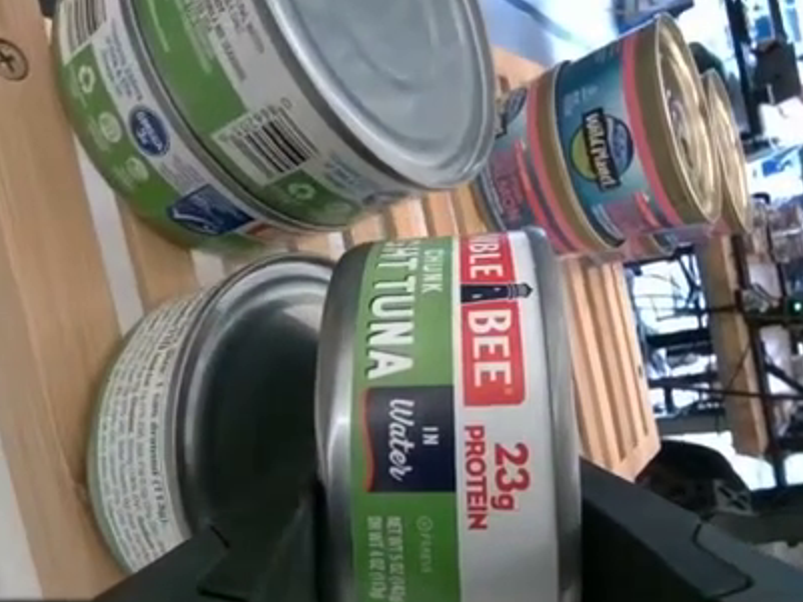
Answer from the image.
Laterally, the silver can @ (193, 429) lies away from the gripper tips by 40 millimeters left.
The gap between the jaw tips and the green-label tuna can @ (447, 477) is about 30 millimeters.
The range from the camera to the silver can @ (193, 429) is 111 millimeters.
